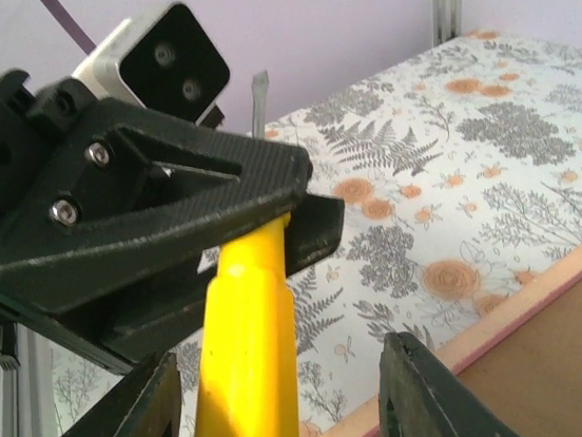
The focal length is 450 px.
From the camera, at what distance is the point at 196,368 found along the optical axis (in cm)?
34.3

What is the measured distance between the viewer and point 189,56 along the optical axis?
7.06 inches

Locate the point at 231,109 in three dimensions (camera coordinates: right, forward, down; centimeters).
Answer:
(-8.6, 63.7, -15.5)

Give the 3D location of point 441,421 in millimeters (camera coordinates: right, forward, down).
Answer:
(21, 65, 28)

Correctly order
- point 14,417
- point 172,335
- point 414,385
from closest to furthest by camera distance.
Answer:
1. point 414,385
2. point 172,335
3. point 14,417

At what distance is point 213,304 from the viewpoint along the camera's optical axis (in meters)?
0.091

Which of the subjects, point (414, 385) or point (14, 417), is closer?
point (414, 385)

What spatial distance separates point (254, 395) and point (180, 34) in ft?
0.481

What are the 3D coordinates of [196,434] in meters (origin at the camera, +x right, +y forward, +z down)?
(-0.016, 0.076, 0.037)

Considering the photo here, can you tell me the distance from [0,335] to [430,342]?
0.378 m

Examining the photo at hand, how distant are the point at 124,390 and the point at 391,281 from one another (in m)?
0.323

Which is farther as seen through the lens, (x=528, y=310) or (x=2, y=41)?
(x=2, y=41)

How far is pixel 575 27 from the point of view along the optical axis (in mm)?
597

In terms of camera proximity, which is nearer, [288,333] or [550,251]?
[288,333]

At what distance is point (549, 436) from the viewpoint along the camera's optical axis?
258mm

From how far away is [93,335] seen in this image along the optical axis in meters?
0.127

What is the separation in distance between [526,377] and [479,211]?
0.548 ft

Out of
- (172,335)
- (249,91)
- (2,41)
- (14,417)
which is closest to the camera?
(172,335)

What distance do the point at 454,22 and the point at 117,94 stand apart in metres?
0.716

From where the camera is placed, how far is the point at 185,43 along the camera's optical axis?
177mm

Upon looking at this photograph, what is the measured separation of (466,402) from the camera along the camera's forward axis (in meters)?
0.068

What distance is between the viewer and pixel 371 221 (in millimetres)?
433
